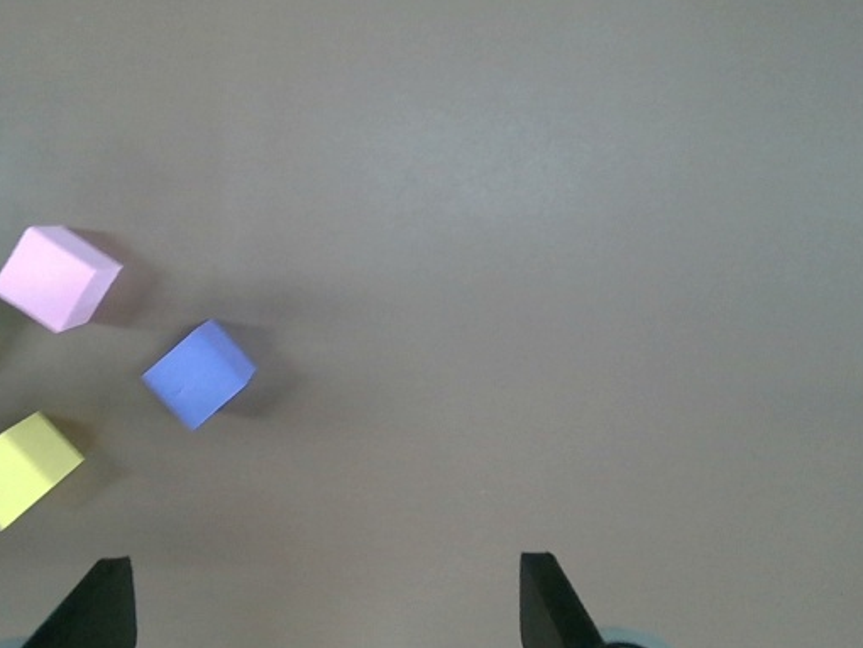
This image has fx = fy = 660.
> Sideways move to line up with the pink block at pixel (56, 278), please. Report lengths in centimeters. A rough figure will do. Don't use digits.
Left: twenty-three centimetres
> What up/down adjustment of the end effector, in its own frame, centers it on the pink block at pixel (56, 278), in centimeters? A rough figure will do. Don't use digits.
Up: six centimetres
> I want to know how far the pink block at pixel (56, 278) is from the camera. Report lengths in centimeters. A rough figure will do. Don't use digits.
Fifty-one centimetres
